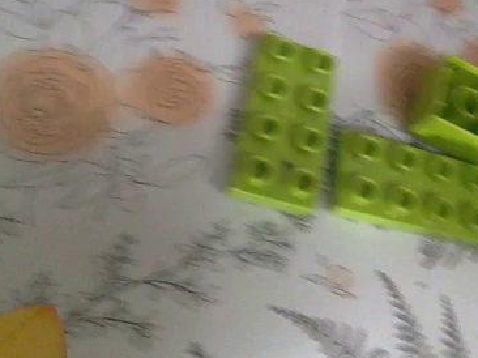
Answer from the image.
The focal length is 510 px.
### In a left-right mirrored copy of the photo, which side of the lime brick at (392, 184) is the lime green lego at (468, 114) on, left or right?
left

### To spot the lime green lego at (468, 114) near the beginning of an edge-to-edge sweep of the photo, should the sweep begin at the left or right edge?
right

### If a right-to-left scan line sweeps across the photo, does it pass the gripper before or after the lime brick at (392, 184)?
after

